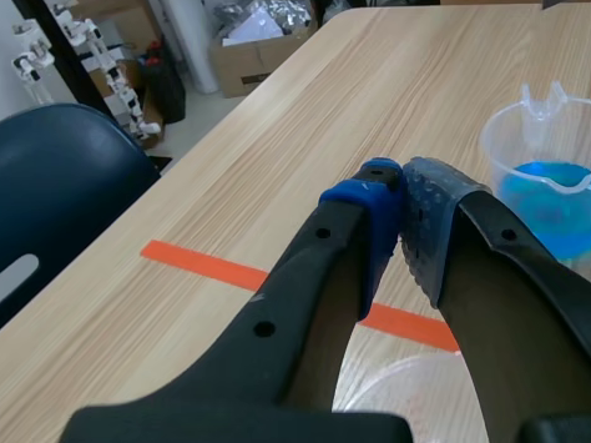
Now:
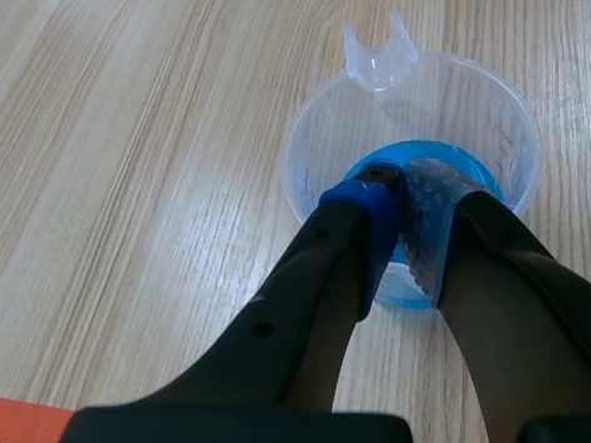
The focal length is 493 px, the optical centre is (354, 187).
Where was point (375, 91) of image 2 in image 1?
[538, 119]
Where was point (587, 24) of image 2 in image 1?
out of view
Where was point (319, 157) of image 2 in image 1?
[500, 145]
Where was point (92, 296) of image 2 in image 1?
hidden
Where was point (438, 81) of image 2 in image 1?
[578, 115]
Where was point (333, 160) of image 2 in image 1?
[506, 151]
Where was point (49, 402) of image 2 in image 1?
hidden
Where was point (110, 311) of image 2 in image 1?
hidden
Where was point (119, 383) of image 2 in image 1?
hidden
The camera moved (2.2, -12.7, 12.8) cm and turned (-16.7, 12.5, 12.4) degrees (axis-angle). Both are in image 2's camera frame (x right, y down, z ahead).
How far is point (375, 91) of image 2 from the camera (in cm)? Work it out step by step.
Match in image 1: (538, 119)
Lens distortion: small
Without the rotation = (538, 119) rotated by (16.7, -12.5, -12.4) degrees = (399, -59)
Parallax in y = -59 − 91 = -150 px
Pixels from centre = -59 − 187 = -246 px
Depth = (focal length × move down − pixels from centre × move ahead) ÷ parallax = (493 × (-12.7) − (-246) × 12.8) ÷ (-150) = (-6261.1 − (-3148.8)) ÷ (-150) = -3112.3 ÷ (-150) = 20.7 cm
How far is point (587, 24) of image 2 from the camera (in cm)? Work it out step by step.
Match in image 1: out of view, so can't triangulate
Depth ≈ 30.0 cm
